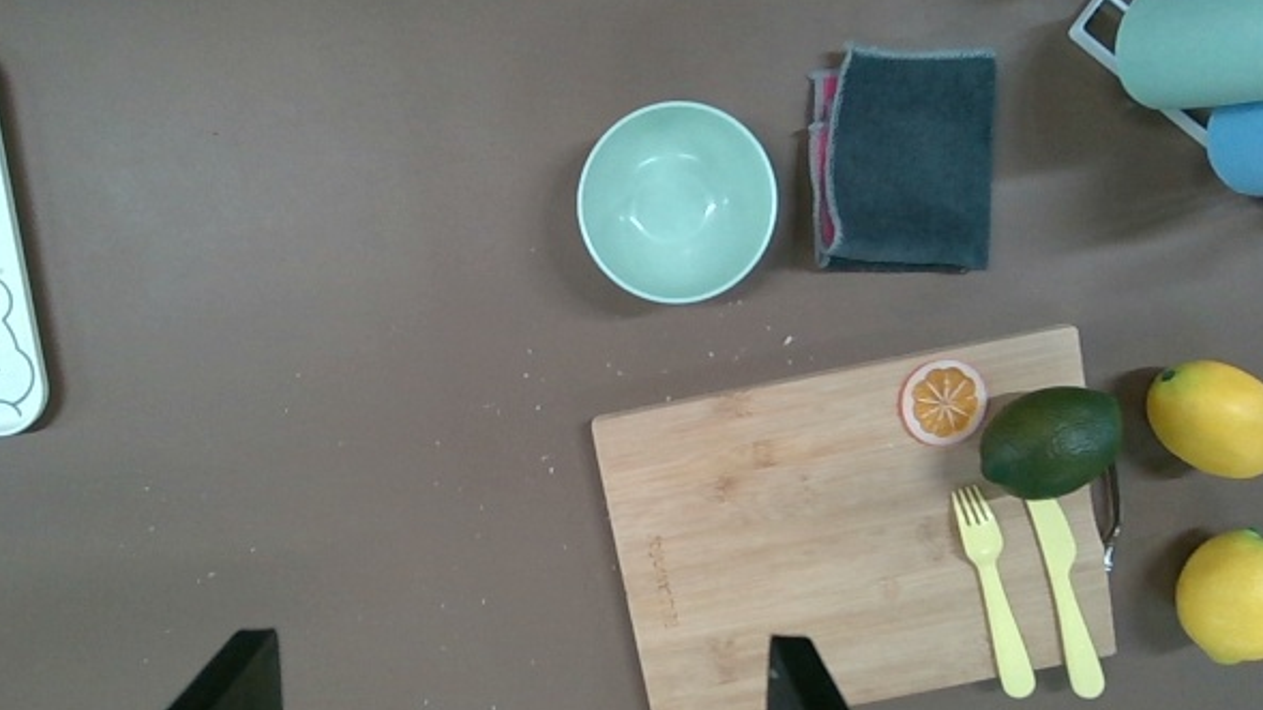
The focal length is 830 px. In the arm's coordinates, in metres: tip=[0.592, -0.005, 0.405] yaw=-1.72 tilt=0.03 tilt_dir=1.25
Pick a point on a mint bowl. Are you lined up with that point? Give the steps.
Mint bowl: pixel (676, 200)
Spot straight below the gripper: (583, 375)
Error right in the picture: about 0.063 m
Error up in the picture: about 0.116 m
Picture right, in the arm's axes = (cos(yaw), sin(yaw)) = (cos(-1.72), sin(-1.72)) = (-0.149, -0.989)
Picture up, in the arm's axes = (-sin(yaw), cos(yaw)) = (0.989, -0.149)
Move = error right * picture right + error up * picture up = 0.063 * (-0.149, -0.989) + 0.116 * (0.989, -0.149) = (0.105, -0.080) m
Target = tip + move = (0.592, -0.005) + (0.105, -0.080) = (0.697, -0.085) m
Distance to move = sqrt(0.105^2 + (-0.080)^2) = 0.132 m
Lined up (within 0.02 m)? 0.132 >= 0.02, so no
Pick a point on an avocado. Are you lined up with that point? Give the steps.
Avocado: pixel (1049, 440)
Spot straight below the gripper: (583, 375)
Error right in the picture: about 0.282 m
Error up in the picture: about -0.033 m
Picture right, in the arm's axes = (cos(yaw), sin(yaw)) = (cos(-1.72), sin(-1.72)) = (-0.149, -0.989)
Picture up, in the arm's axes = (-sin(yaw), cos(yaw)) = (0.989, -0.149)
Move = error right * picture right + error up * picture up = 0.282 * (-0.149, -0.989) + (-0.033) * (0.989, -0.149) = (-0.075, -0.274) m
Target = tip + move = (0.592, -0.005) + (-0.075, -0.274) = (0.517, -0.279) m
Distance to move = sqrt((-0.075)^2 + (-0.274)^2) = 0.284 m
Lined up (within 0.02 m)? 0.284 >= 0.02, so no
